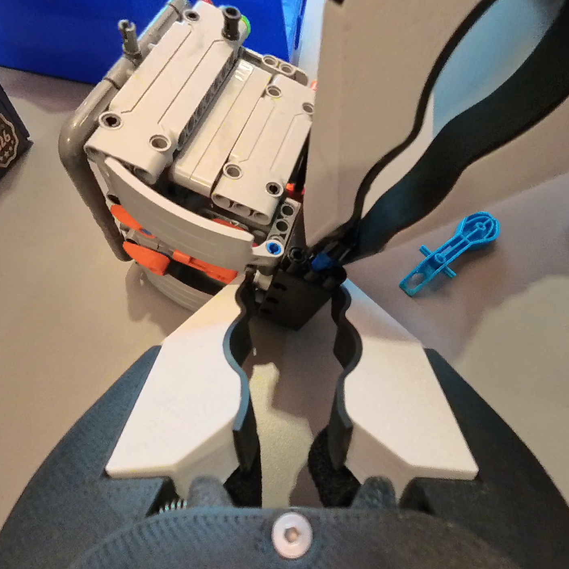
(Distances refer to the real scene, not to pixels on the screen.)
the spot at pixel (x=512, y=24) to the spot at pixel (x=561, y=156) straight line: 34 mm
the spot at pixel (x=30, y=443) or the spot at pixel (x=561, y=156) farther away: the spot at pixel (x=30, y=443)
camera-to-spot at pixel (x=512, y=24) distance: 78 mm
